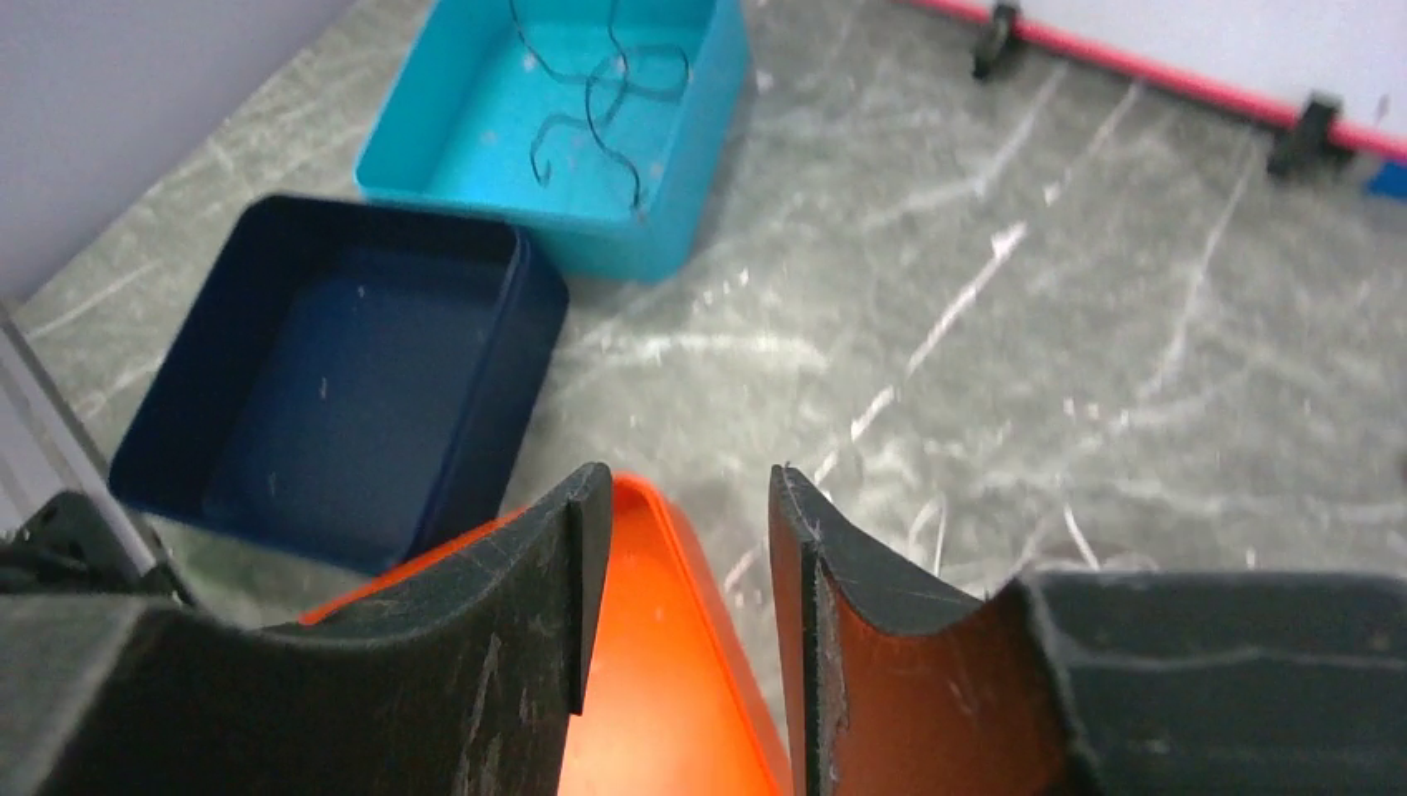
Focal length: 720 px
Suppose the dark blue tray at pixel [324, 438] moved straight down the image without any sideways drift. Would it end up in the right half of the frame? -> no
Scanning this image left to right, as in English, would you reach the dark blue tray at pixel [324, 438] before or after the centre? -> before
